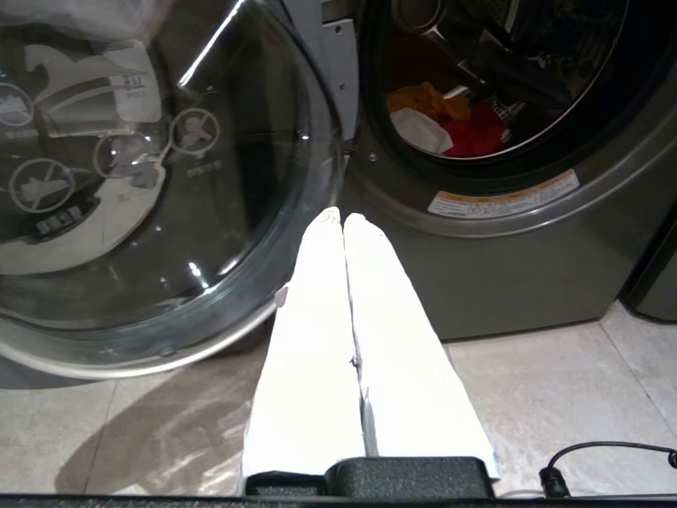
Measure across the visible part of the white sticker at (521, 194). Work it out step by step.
Physical size ≈ 24.4 cm
Edges: (429, 211), (579, 185)
Size in the image = √((579 − 429)² + (211 − 185)²) = 152 px
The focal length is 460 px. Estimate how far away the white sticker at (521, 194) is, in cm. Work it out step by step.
Distance = focal length × physical size / size in the image = 460 × 24.4 / 152 = 73.8 cm
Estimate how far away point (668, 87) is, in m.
0.642
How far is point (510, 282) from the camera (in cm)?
82.6
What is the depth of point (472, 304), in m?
0.853
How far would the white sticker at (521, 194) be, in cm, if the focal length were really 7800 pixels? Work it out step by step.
Distance = focal length × physical size / size in the image = 7800 × 24.4 / 152 = 1252.1 cm
